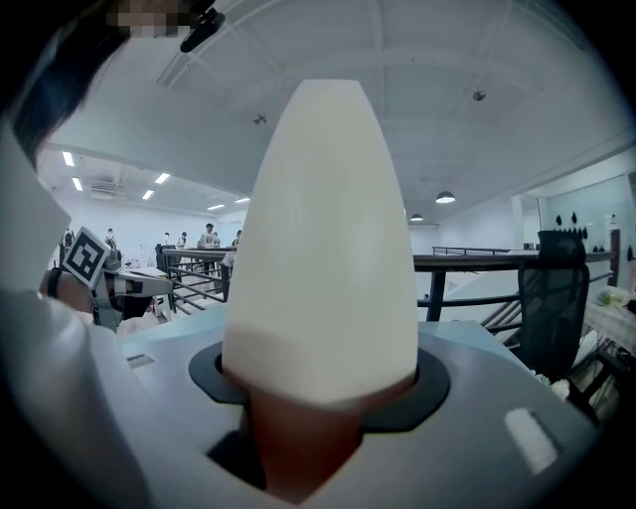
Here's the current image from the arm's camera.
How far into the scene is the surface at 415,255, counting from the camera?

60.7 cm

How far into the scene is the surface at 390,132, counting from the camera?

251.3 cm

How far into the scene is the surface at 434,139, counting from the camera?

227.0 cm

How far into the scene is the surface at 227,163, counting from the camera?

230.2 cm

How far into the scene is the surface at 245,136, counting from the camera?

234.3 cm

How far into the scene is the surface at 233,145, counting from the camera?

223.0 cm

